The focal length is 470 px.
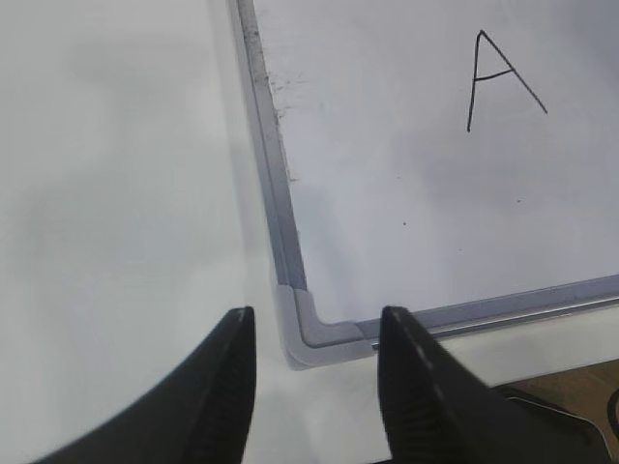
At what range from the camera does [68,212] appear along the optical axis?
29.2 cm

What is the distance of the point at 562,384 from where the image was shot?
0.281 meters

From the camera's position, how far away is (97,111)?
31.6cm

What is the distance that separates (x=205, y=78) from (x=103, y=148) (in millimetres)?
82

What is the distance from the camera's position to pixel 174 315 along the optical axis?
27.4 centimetres

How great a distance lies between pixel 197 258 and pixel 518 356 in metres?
0.196

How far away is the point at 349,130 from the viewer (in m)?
0.317

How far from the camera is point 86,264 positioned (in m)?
0.281

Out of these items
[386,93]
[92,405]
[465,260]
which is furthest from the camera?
[386,93]

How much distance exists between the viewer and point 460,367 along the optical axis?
89 millimetres

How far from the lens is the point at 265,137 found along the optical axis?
313 mm

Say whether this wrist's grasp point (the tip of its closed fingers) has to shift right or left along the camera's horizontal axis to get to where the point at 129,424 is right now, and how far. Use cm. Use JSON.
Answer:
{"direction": "left", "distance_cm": 2.8}

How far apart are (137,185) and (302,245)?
0.110 m

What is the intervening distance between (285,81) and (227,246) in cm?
12.3

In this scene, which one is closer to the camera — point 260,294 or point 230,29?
point 260,294

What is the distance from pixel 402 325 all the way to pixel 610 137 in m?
0.295

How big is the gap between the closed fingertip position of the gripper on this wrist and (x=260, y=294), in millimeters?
163

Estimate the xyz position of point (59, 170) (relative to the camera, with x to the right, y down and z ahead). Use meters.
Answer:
(-0.157, -0.029, 0.301)

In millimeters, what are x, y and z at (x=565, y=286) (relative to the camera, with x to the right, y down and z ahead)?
(152, 42, 286)

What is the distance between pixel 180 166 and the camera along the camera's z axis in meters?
0.305

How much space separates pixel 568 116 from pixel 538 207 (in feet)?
0.242

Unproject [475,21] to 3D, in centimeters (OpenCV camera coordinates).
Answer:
(12.1, -14.2, 35.1)

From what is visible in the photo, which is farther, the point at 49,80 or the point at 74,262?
the point at 49,80

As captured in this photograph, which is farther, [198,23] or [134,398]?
[198,23]

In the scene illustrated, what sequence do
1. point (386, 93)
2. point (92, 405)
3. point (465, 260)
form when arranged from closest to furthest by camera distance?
point (92, 405) < point (465, 260) < point (386, 93)

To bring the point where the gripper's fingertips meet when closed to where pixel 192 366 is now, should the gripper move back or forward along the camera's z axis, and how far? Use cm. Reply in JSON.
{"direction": "back", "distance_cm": 3.3}

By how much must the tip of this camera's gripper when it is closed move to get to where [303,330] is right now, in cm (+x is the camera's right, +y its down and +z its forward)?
(-0.6, 3.3, 14.9)
